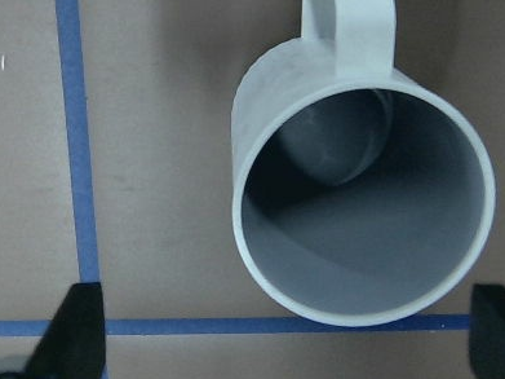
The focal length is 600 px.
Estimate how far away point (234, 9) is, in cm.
26.2
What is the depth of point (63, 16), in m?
0.261
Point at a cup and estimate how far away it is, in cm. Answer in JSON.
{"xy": [366, 188], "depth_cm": 27.2}
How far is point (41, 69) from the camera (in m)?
0.269
